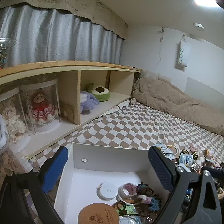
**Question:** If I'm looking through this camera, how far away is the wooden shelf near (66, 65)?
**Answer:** Roughly 12.2 in

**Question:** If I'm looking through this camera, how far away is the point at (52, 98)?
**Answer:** Roughly 16.0 in

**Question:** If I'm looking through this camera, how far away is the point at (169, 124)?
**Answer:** Roughly 28.3 in

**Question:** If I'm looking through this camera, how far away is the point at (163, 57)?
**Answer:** Roughly 40.4 in

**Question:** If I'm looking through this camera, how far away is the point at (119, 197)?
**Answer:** Roughly 8.6 in

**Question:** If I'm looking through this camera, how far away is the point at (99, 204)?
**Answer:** Roughly 7.4 in

